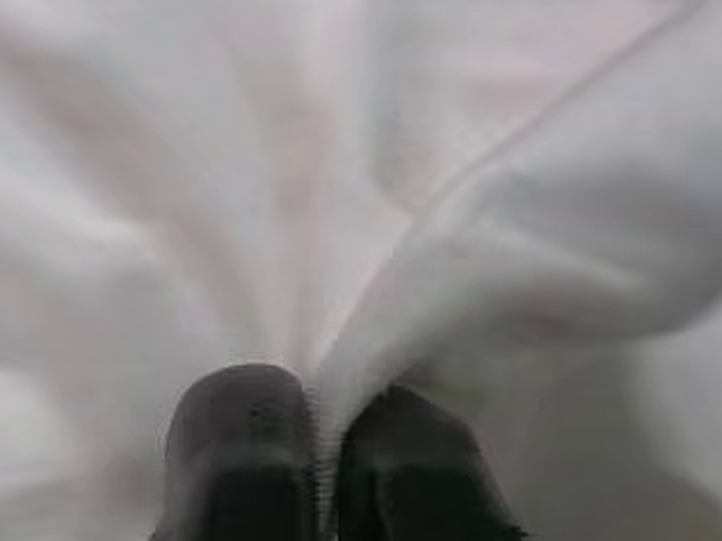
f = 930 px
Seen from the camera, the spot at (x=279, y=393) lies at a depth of 8.0 cm.
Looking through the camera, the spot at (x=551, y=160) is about 8.1 cm away.
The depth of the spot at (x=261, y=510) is 6.7 cm.
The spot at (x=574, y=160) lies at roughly 8.1 cm from the camera.
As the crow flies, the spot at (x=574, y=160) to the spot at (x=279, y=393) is 3.2 cm.
